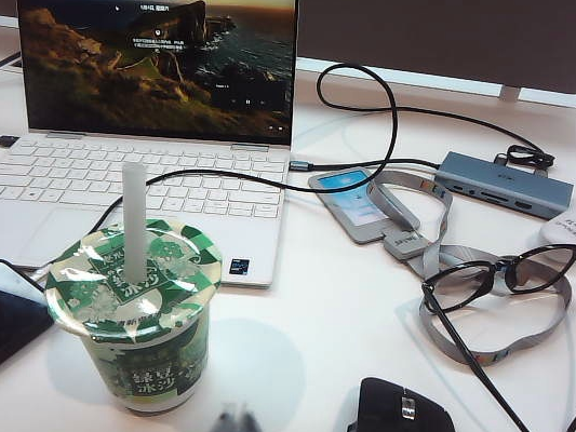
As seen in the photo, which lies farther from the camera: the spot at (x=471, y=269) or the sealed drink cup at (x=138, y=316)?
The spot at (x=471, y=269).
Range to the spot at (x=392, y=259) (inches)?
16.1 in.
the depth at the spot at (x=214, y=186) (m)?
0.470 m.
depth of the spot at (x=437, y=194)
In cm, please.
47.7 cm.
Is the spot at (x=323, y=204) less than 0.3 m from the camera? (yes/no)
No.
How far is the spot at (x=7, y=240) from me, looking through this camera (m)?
0.404 m.
